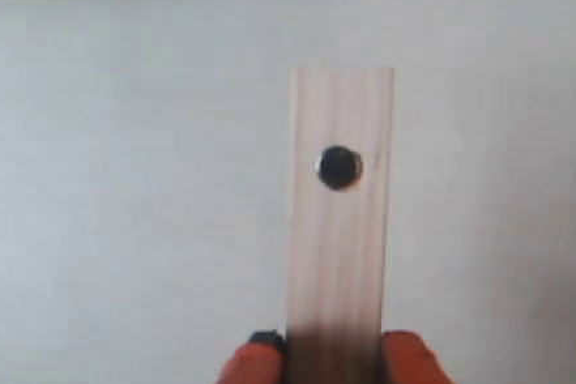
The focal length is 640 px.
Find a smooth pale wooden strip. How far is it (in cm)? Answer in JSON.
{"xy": [341, 107], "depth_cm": 9.8}
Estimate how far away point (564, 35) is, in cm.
16.5
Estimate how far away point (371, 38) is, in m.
0.170
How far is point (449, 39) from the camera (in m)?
0.168
